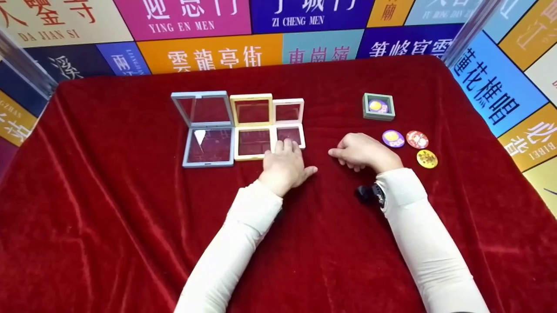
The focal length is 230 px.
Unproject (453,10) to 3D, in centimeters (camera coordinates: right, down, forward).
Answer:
(47.1, -39.0, 59.8)

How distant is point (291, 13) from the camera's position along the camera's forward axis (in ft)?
1.874

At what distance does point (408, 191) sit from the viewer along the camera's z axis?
0.370 m

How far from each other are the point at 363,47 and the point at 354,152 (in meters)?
0.406

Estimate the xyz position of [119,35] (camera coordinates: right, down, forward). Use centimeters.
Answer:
(-38.7, -31.4, 57.8)

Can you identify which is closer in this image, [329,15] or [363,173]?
[363,173]

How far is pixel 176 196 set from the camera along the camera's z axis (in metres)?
0.461

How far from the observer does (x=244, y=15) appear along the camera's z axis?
567 millimetres

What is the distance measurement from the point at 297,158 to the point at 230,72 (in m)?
0.390

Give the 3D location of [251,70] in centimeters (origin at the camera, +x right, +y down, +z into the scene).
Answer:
(-6.1, -26.1, 66.7)

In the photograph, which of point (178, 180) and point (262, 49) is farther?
point (262, 49)

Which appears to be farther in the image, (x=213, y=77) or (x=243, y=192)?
(x=213, y=77)

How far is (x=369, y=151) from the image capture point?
0.421 m

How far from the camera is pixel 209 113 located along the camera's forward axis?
23.52 inches

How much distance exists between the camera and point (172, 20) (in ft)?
1.847

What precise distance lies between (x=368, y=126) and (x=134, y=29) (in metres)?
0.628

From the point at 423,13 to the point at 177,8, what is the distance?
622mm

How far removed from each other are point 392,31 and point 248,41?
0.401m

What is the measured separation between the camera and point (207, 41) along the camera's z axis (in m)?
0.615

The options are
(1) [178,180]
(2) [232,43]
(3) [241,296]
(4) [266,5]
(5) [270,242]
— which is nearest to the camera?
(3) [241,296]

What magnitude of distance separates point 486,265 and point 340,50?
1.948 feet

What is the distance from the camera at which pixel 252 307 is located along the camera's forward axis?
1.193 ft

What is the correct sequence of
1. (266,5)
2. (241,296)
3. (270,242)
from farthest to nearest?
1. (266,5)
2. (270,242)
3. (241,296)
